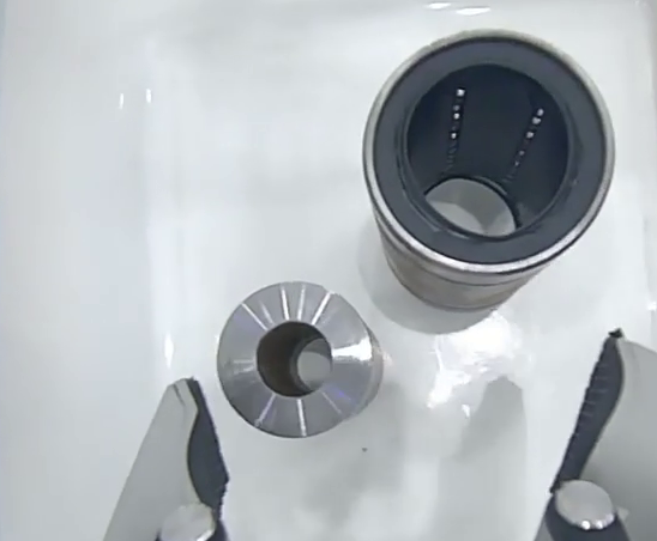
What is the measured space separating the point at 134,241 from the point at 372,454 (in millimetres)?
104

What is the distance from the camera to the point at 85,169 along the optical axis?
0.684 feet

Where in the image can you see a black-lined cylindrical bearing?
(490, 166)

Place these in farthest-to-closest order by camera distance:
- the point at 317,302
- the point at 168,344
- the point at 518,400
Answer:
the point at 168,344 > the point at 518,400 > the point at 317,302

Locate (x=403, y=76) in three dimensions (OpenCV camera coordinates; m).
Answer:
(0.016, -0.040, 0.127)

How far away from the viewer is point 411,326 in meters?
0.183

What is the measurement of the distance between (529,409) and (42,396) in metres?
0.155

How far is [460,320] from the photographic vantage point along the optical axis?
7.10 inches

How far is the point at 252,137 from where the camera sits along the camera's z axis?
202 millimetres

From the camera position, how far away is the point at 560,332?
0.174 metres

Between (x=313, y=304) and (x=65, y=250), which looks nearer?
(x=313, y=304)

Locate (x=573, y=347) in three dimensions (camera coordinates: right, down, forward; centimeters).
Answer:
(7.7, 2.3, 17.3)

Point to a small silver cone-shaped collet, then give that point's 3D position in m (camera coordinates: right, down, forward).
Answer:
(299,359), at (-0.008, 0.022, 0.146)

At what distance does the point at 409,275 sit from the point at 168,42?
0.118m

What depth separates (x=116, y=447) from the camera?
0.189 meters

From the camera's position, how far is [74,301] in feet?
0.659

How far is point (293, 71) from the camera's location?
20.3cm

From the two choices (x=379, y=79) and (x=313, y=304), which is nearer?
(x=313, y=304)

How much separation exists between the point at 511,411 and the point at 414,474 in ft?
0.122
